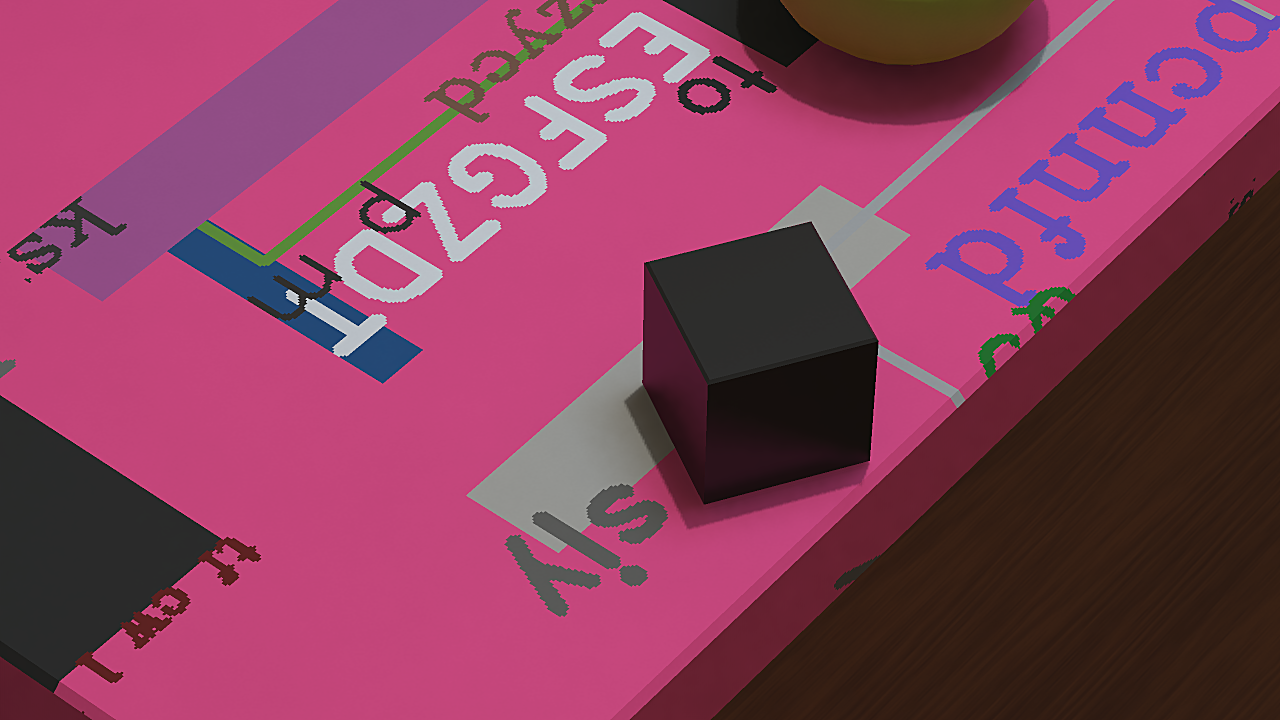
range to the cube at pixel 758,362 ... 87.6 centimeters.
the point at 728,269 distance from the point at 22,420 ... 15.6 centimeters.
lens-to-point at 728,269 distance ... 89.5 centimeters.
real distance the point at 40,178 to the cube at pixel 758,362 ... 19.0 centimeters.
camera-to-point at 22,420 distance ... 91.5 centimeters.
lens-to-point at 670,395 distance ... 90.3 centimeters.
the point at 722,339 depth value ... 88.1 centimeters.
